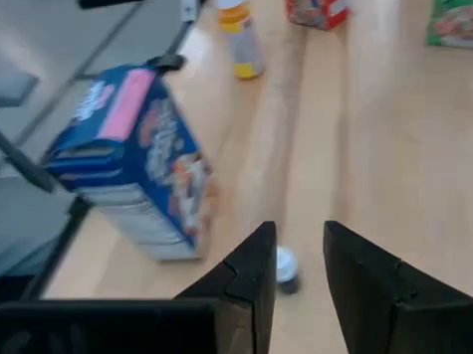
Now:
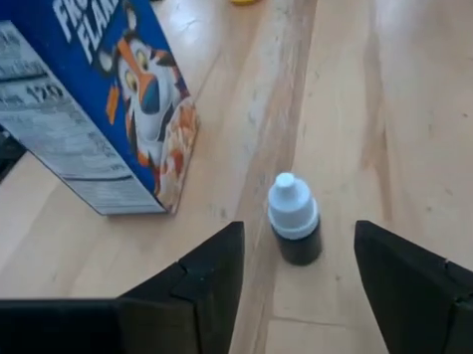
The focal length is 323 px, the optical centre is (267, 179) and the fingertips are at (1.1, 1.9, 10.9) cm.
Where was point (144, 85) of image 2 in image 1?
[187, 181]
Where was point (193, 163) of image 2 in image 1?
[216, 221]
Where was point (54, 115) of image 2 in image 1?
[146, 216]
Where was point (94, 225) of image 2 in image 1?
[151, 268]
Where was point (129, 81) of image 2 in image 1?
[180, 183]
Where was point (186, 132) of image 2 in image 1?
[211, 200]
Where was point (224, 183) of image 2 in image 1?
[238, 236]
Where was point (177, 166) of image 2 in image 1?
[206, 226]
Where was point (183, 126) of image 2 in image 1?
[209, 196]
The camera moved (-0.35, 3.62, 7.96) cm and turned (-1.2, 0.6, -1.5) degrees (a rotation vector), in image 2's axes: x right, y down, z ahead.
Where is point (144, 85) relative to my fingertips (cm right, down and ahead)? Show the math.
Same point in image 1: (187, 181)
Lens distortion: small
With the camera's turn undone = (187, 181) rotated by (1.2, -0.6, 1.5) degrees = (183, 172)
Shift in y = 172 - 85 = 87 px
Pixels from centre = 172 - 179 = -7 px
Depth = (focal length · move down - pixels from centre · move ahead) / shift = (323 · 3.62 - (-7) · 7.96) / 87 = (1169.26 - (-55.72)) / 87 = 1224.98 / 87 = 14.1 cm
Right of the camera = (x - centre x) · depth / focal length = (144 - 267) · 14.1 / 323 = -5.4 cm
Down from the camera = (y - centre y) · depth / focal length = (85 - 179) · 14.1 / 323 = -4.1 cm
From the fingertips = (right, down, depth) - fingertips = (-5.4, -4.1, 14.1) - (1.1, 1.9, 10.9) = (-6.5, -6.0, 3.2) cm
Between the fingers? no
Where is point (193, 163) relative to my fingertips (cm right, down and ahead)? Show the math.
Same point in image 1: (216, 221)
Lens distortion: small
With the camera's turn undone = (216, 221) rotated by (1.2, -0.6, 1.5) degrees = (212, 213)
Shift in y = 213 - 163 = 50 px
Pixels from centre = 213 - 179 = 34 px
Depth = (focal length · move down - pixels from centre · move ahead) / shift = (323 · 3.62 - 34 · 7.96) / 50 = (1169.26 - 270.64) / 50 = 898.62 / 50 = 18.0 cm
Right of the camera = (x - centre x) · depth / focal length = (193 - 267) · 18.0 / 323 = -4.1 cm
Down from the camera = (y - centre y) · depth / focal length = (163 - 179) · 18.0 / 323 = -0.9 cm
From the fingertips = (right, down, depth) - fingertips = (-4.1, -0.9, 18.0) - (1.1, 1.9, 10.9) = (-5.2, -2.8, 7.1) cm
Between the fingers? no
